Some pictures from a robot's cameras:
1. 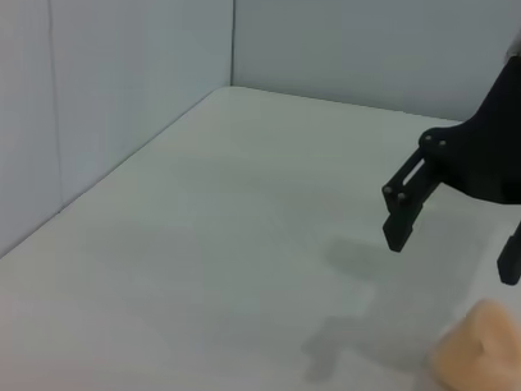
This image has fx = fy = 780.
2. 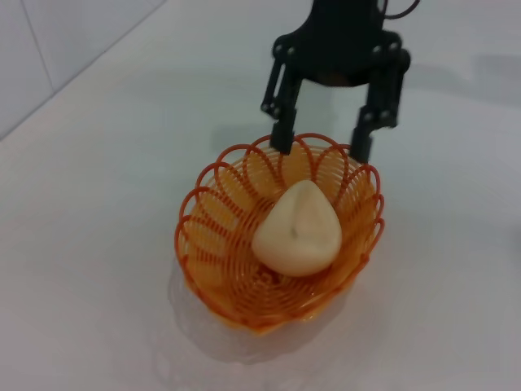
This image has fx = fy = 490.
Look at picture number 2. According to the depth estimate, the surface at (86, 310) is 34.2 cm from the camera.
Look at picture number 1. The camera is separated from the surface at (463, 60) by 92.3 cm.
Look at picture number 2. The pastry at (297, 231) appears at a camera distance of 33.5 cm.
